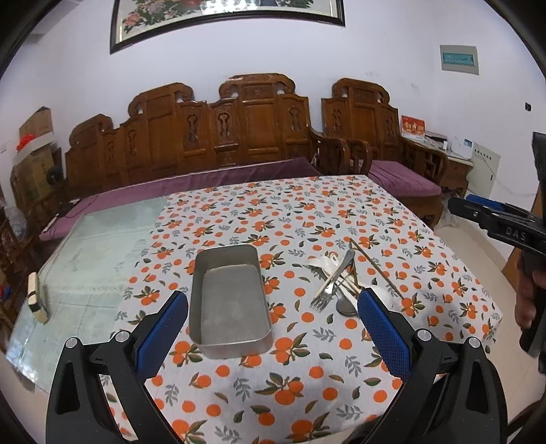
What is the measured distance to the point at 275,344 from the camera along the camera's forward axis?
298 mm

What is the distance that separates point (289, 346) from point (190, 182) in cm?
112.1

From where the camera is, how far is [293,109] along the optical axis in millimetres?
1279

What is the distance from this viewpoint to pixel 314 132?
47.69 inches

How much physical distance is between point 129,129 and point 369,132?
183.9 centimetres

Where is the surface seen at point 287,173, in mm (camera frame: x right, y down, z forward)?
(90, -349, 1207)

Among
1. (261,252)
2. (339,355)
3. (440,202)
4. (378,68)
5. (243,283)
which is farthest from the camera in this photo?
(378,68)

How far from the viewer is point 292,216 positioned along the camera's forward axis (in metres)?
0.60

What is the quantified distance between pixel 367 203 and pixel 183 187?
976 millimetres

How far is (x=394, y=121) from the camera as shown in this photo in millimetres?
1353

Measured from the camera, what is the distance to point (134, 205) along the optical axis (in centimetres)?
73.3

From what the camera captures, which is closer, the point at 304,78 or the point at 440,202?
the point at 440,202

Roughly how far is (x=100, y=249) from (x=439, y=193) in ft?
5.66

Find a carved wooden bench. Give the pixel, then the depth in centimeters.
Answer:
(218, 142), 130.1 centimeters

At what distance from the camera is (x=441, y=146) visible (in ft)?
4.18

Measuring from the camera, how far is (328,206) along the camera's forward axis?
25.15 inches

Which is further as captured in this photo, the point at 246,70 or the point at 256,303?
the point at 246,70

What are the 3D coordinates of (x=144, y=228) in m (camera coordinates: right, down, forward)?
(-0.409, -0.012, 0.584)
